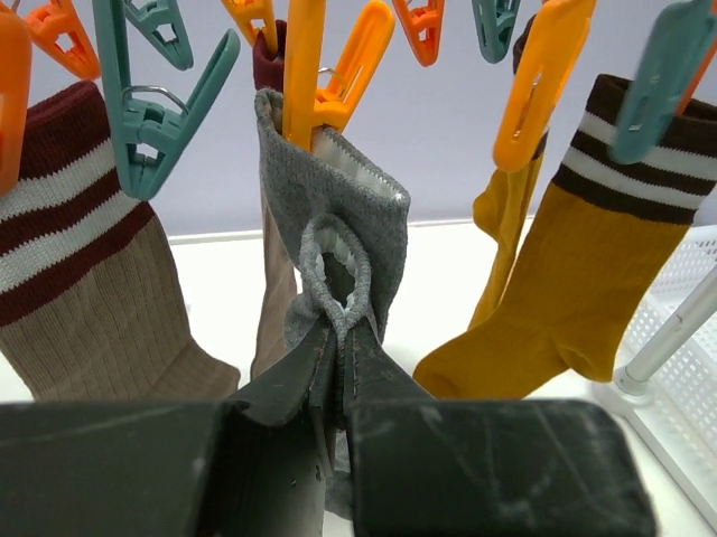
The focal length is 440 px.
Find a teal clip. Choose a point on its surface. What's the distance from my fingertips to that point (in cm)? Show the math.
Where the fingertips would meet: at (344, 322), depth ≈ 14.9 cm
Teal clip: at (683, 34), depth ≈ 14.9 cm
Forward = object depth - fingertip depth = 14.9 - 14.9 = 0.0 cm
Right of the fingertips ≈ 11.6 cm
Down from the fingertips ≈ -9.9 cm
Distance = sqrt(forward^2 + right^2 + down^2) = sqrt(0.0^2 + 11.6^2 + (-9.9)^2) = 15.3 cm
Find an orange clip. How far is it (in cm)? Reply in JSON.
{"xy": [561, 27], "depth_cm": 15.3}
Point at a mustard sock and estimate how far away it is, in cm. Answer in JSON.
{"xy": [611, 223], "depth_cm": 24.4}
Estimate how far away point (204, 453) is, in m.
0.034
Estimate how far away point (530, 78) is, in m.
0.165
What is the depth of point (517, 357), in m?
0.346
